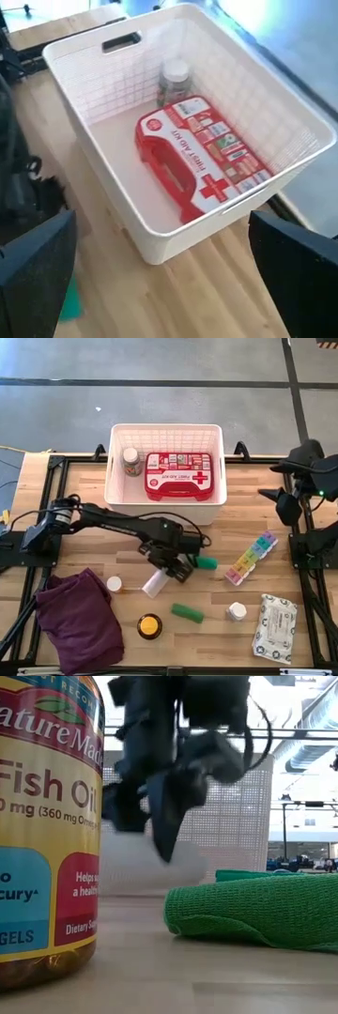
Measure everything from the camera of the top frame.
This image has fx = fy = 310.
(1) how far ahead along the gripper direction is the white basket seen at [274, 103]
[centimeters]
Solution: 39.6 centimetres.
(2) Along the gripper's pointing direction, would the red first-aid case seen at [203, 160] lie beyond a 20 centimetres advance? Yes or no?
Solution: Yes
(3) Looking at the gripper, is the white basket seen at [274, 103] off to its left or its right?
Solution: I'm going with right.
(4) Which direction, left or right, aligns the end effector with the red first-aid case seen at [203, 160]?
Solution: That's right.
